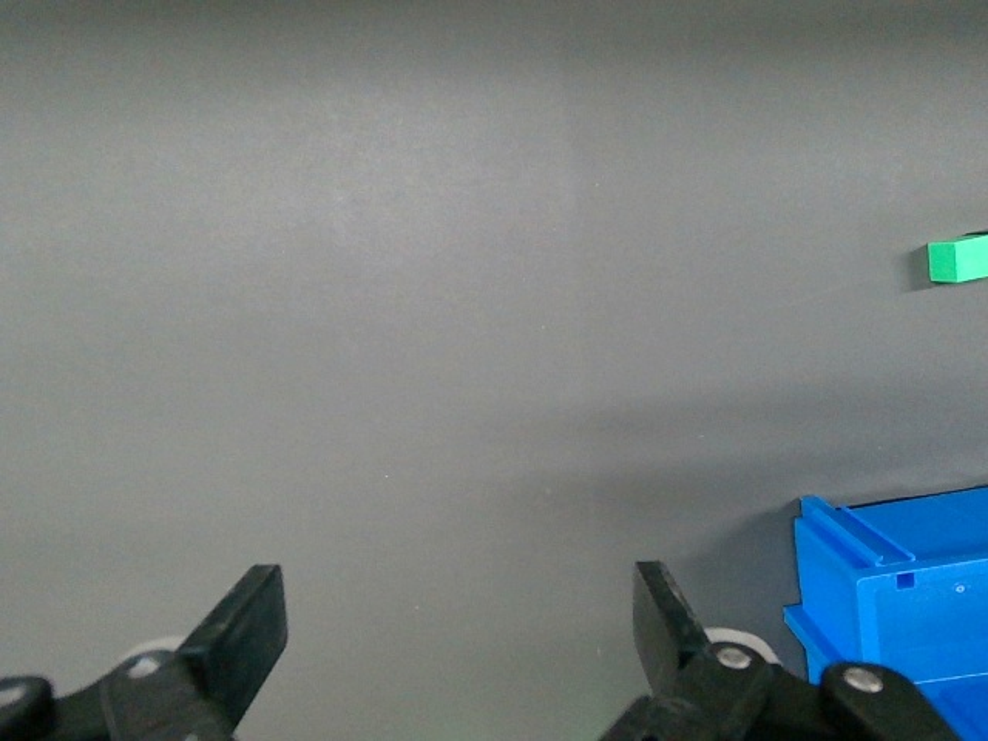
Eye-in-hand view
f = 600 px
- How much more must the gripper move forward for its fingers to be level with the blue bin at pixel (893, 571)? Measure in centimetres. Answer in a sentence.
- Moving straight along its axis, the tool tip reaches the level of the blue bin at pixel (893, 571) after 26.8 centimetres.
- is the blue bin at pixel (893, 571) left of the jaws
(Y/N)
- N.
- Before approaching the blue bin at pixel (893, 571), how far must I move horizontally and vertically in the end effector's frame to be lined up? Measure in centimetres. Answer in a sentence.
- It's 30.2 centimetres right and 10.6 centimetres down in the gripper's frame.
